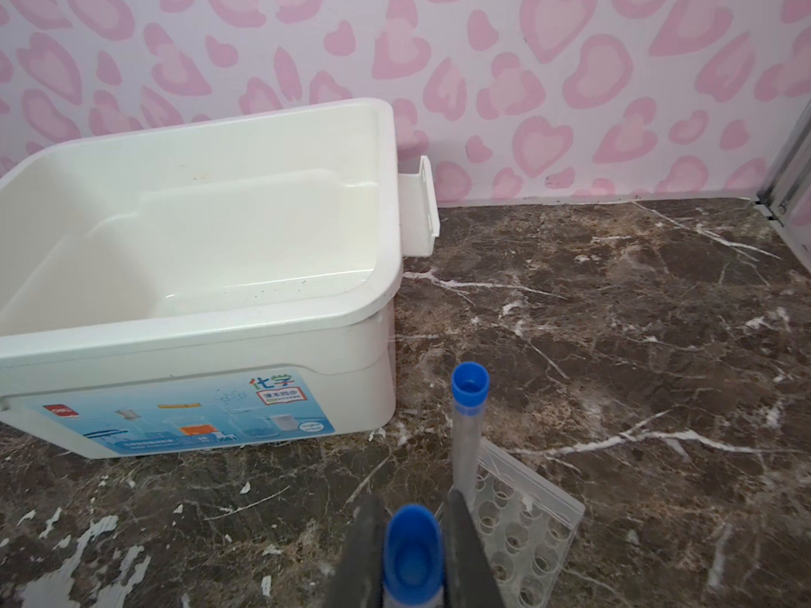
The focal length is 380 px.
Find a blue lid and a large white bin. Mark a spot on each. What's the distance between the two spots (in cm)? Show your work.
Blue lid: at (414, 537), depth ≈ 9.1 cm
Large white bin: at (151, 297), depth ≈ 43.5 cm
Gap in the image plane ≈ 29.8 cm
Depth gap = 43.5 - 9.1 = 34.4 cm
Straight-line distance = √(gap in the image plane² + depth gap²) = √(29.8² + 34.4²) = 45.5 cm
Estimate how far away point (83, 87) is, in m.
0.494
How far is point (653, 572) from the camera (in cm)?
24.3
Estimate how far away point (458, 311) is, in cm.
39.6
